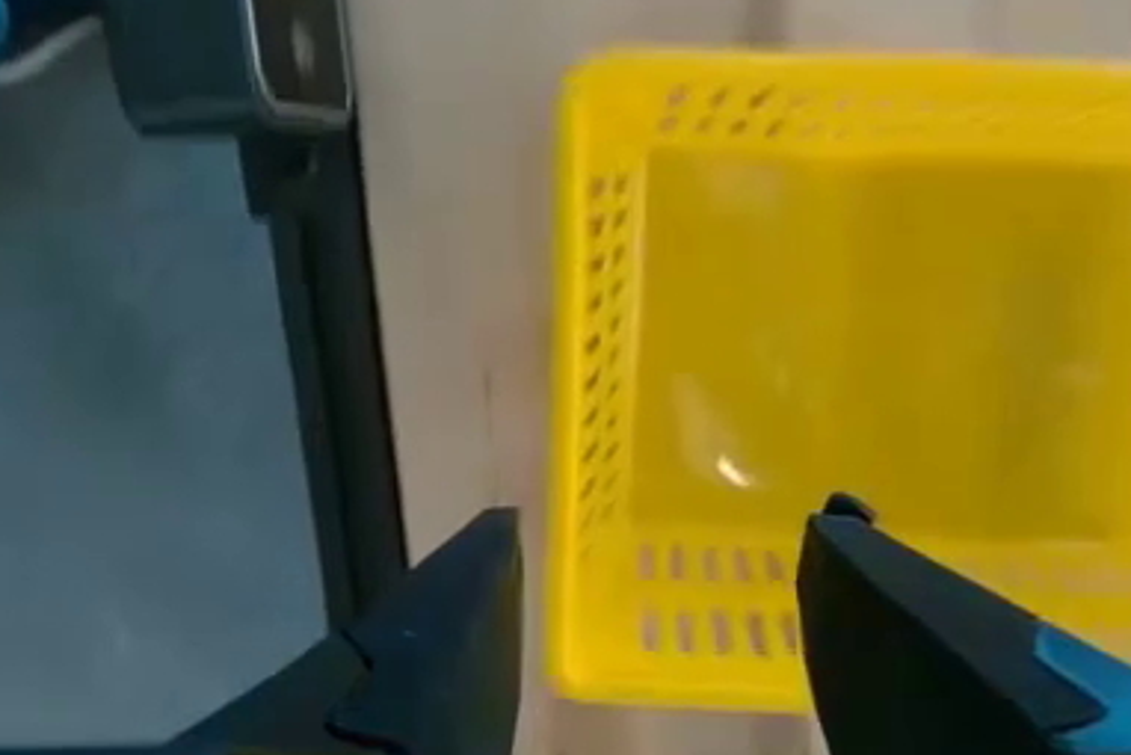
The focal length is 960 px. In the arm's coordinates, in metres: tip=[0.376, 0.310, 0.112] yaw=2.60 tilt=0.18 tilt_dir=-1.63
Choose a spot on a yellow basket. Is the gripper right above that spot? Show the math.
Yellow basket: pixel (1064, 303)
Spot straight below the gripper: (669, 370)
Error right in the picture ≈ 0.085 m
Error up in the picture ≈ 0.016 m
Picture right, in the arm's axes = (cos(yaw), sin(yaw)) = (cos(2.60), sin(2.60)) = (-0.857, 0.516)
Picture up, in the arm's axes = (-sin(yaw), cos(yaw)) = (-0.516, -0.857)
Move = error right × picture right + error up × picture up = 0.085 × (-0.857, 0.516) + 0.016 × (-0.516, -0.857) = (-0.081, 0.030) m
Goal = tip + move = (0.376, 0.310) + (-0.081, 0.030) = (0.295, 0.340) m
Distance to move = √((-0.081)² + 0.030²) = 0.086 m
Lined up (within 0.02 m)? 0.086 ≥ 0.02, so no
